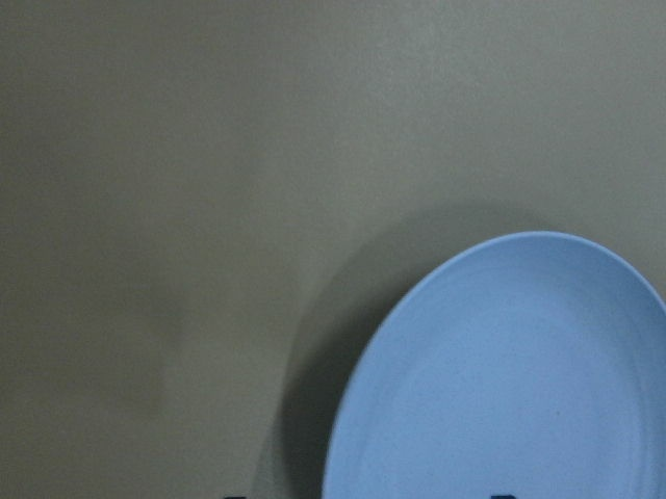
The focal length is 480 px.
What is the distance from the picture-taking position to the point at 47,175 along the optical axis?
6.92 inches

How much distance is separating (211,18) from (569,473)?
0.280 m

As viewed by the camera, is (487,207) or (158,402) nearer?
(158,402)

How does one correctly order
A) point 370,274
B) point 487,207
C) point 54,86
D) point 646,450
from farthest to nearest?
1. point 646,450
2. point 487,207
3. point 370,274
4. point 54,86

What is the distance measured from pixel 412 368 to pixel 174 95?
0.154 meters

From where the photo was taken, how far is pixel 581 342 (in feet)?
0.844

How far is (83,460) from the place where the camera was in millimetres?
177

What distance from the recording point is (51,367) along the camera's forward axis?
17.4cm

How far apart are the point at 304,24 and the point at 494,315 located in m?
0.162

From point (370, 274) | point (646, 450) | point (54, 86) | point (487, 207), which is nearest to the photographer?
point (54, 86)

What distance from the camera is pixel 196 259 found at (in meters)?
0.193

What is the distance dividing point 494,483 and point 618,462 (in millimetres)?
82

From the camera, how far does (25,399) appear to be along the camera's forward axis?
17.1 centimetres

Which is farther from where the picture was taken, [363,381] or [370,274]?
[370,274]

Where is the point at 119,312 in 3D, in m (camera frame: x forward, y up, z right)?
(0.182, -0.023, -0.081)

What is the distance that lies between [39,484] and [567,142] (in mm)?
288

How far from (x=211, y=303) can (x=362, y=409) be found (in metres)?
0.077

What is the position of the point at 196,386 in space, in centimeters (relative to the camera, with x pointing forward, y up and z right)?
(19.2, -5.3, -5.4)

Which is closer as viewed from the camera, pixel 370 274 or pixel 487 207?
pixel 370 274

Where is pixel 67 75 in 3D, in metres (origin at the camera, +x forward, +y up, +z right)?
(0.179, 0.066, -0.099)

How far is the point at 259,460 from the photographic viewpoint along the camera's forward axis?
0.200 meters

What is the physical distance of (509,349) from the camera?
24.1 cm

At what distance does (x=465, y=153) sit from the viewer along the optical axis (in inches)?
9.43
